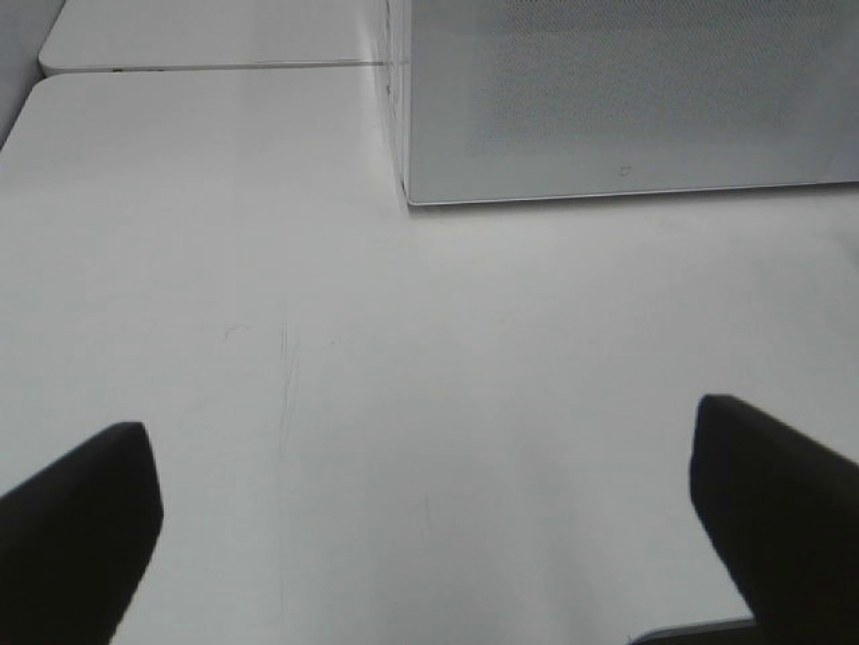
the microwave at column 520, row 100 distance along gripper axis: 15.4 inches
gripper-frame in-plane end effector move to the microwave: 2.8 inches to the right, then 1.3 inches up
